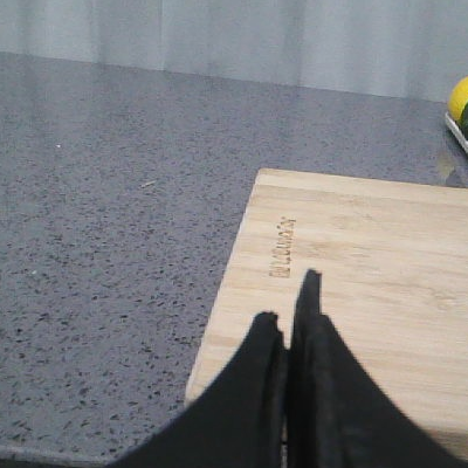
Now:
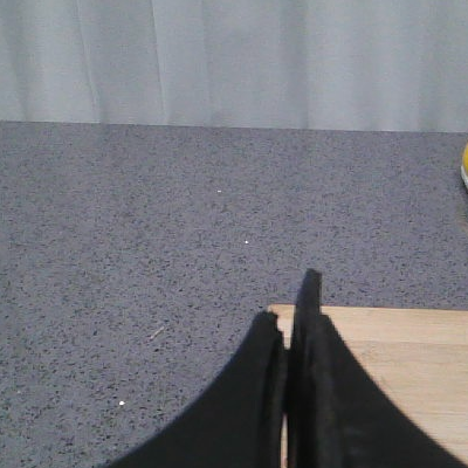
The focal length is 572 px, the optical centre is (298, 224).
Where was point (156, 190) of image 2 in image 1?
[151, 109]
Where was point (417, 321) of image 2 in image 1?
[404, 189]
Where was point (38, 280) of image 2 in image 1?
[32, 149]
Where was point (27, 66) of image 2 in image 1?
[32, 1]
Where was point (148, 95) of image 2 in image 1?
[147, 41]
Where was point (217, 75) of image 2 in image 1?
[216, 26]
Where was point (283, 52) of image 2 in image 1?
[283, 8]
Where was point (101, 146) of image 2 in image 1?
[97, 80]
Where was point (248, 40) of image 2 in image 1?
out of view
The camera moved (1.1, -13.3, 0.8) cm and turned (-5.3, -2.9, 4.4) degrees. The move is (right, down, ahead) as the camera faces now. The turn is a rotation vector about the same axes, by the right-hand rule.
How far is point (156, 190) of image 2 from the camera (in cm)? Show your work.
Match in image 1: (151, 109)
Lens distortion: small
Corrected for the turn = (151, 109) rotated by (5.3, 2.9, -4.4) degrees = (168, 65)
Parallax in y = 65 - 190 = -125 px
Pixels from centre = 65 - 224 = -159 px
Depth = (focal length * move down - pixels from centre * move ahead) / parallax = (572 * (-13.3) - (-159) * 0.8) / (-125) = (-7607.6 - (-127.2)) / (-125) = -7480.4 / (-125) = 59.8 cm
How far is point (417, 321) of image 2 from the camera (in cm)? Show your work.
Match in image 1: (404, 189)
Lens distortion: small
Corrected for the turn = (404, 189) rotated by (5.3, 2.9, -4.4) degrees = (430, 125)
Parallax in y = 125 - 321 = -196 px
Pixels from centre = 125 - 224 = -99 px
Depth = (focal length * move down - pixels from centre * move ahead) / parallax = (572 * (-13.3) - (-99) * 0.8) / (-196) = (-7607.6 - (-79.2)) / (-196) = -7528.4 / (-196) = 38.4 cm
